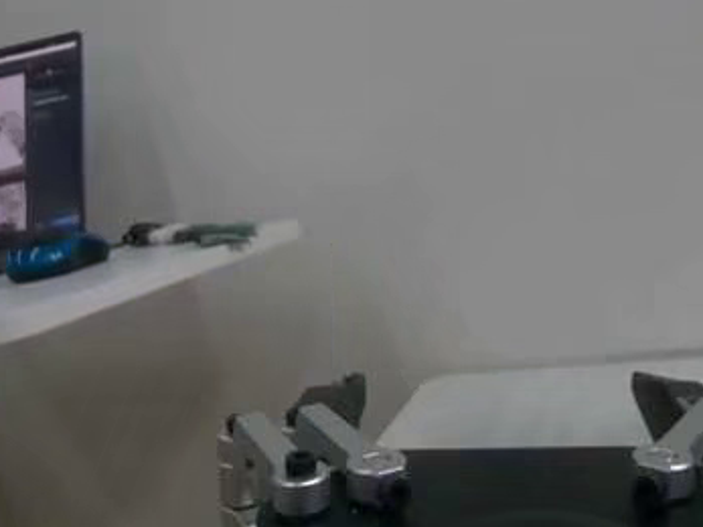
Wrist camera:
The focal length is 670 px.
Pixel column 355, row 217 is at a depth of 0.782 m.
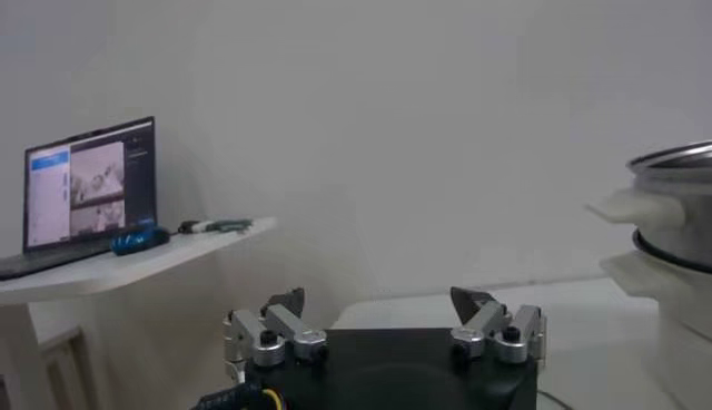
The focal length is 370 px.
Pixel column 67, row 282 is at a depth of 0.350 m.
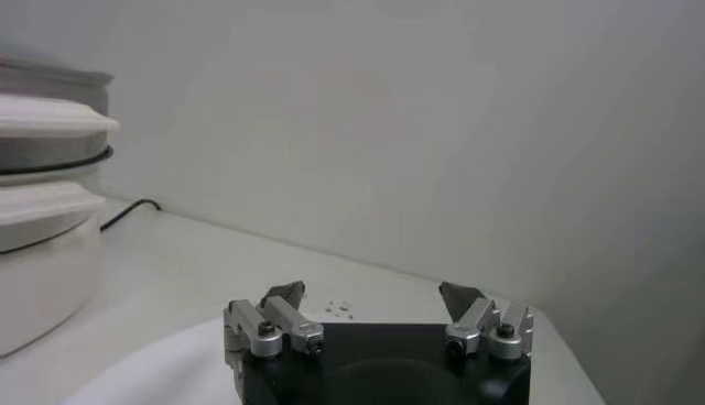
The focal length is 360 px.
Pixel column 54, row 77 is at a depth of 0.383 m.
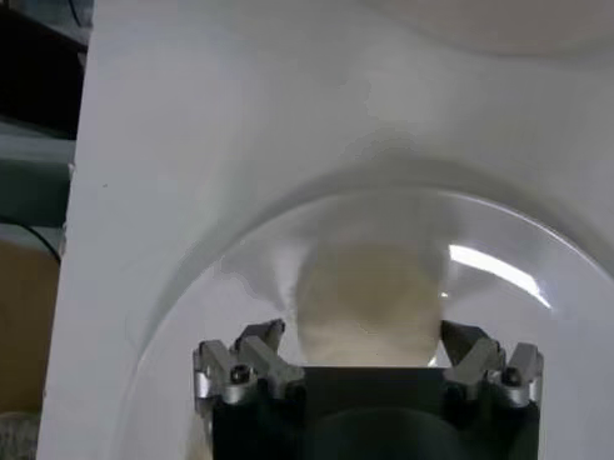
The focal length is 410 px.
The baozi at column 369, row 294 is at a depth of 0.232 m.
